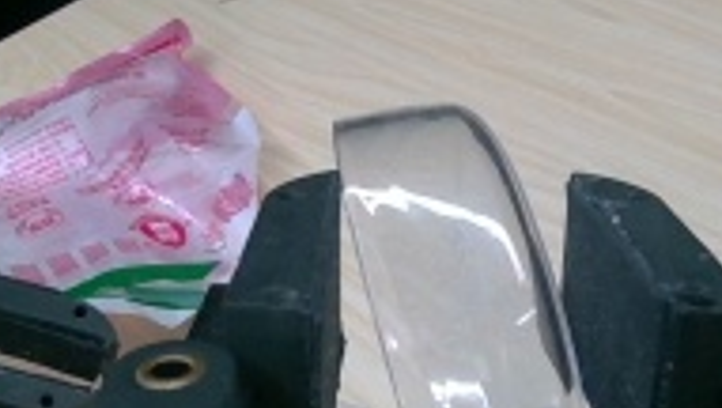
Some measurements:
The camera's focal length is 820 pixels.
the surface at (644, 221) depth from viewpoint = 9cm
closer to viewer the surface at (614, 394) vs the surface at (429, 32) = the surface at (614, 394)
farther item, the surface at (296, 266) vs the surface at (103, 262) = the surface at (103, 262)
